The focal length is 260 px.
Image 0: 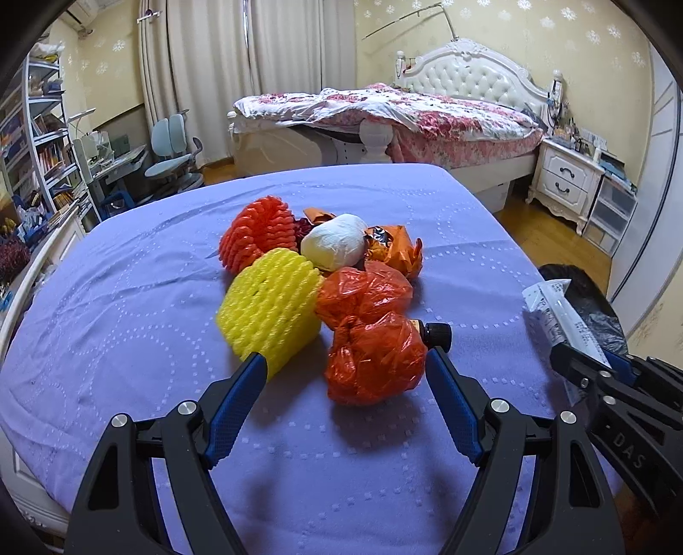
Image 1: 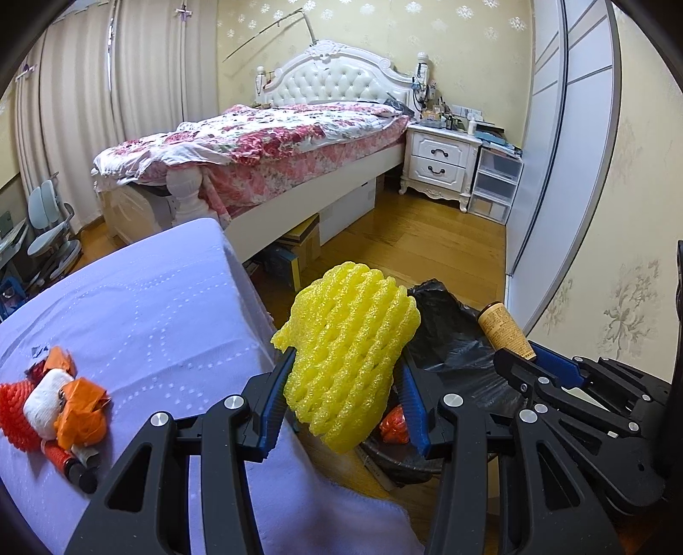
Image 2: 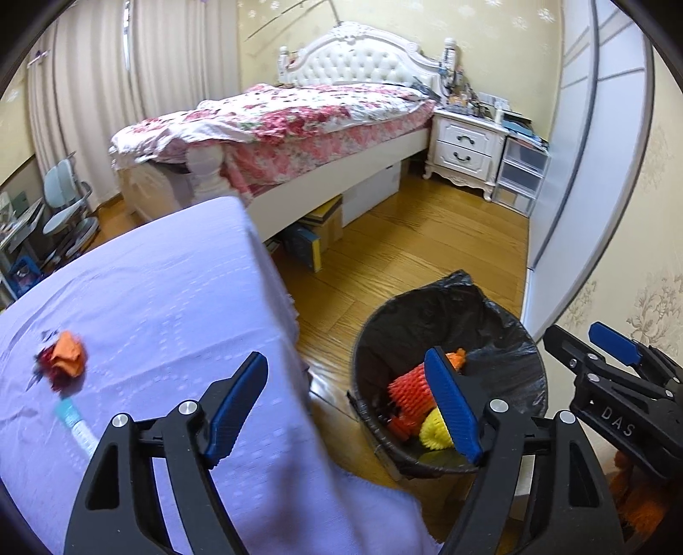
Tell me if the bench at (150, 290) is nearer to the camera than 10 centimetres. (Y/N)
N.
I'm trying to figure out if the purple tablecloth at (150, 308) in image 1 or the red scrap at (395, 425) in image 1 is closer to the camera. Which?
The purple tablecloth.
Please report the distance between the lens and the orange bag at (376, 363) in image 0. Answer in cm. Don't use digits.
Eleven centimetres.
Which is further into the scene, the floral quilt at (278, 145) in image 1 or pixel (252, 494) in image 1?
The floral quilt at (278, 145) in image 1.
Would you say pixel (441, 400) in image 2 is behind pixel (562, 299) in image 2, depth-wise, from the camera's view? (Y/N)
N.
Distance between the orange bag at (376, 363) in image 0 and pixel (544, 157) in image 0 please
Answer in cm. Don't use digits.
Two hundred ten centimetres.
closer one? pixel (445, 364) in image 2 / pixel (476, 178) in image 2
Pixel (445, 364) in image 2.
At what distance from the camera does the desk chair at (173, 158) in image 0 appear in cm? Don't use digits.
One hundred eighty-five centimetres.
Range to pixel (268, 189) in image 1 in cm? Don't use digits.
Eighty centimetres.
